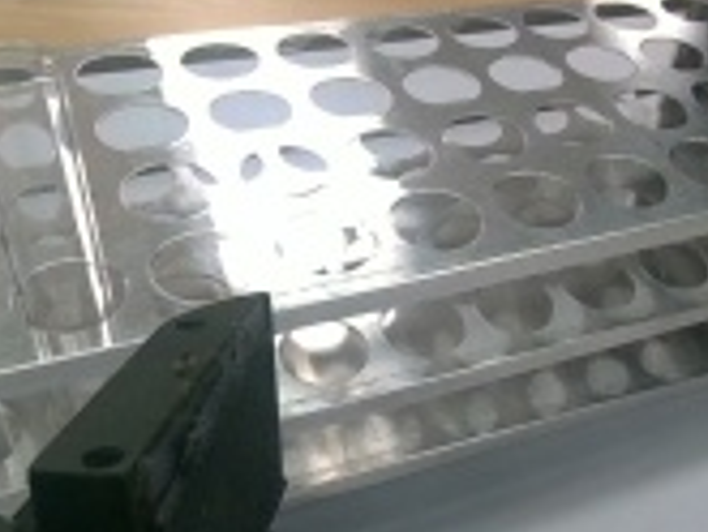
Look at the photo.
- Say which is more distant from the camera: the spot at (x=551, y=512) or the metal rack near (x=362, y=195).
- The spot at (x=551, y=512).
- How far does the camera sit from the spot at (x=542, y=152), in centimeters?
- 20.8 cm.
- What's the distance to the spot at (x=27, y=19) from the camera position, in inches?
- 17.2 in.
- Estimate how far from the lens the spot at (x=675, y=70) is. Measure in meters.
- 0.240 m.
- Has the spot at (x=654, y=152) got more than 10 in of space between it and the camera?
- No.
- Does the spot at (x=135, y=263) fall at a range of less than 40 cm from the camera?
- Yes.
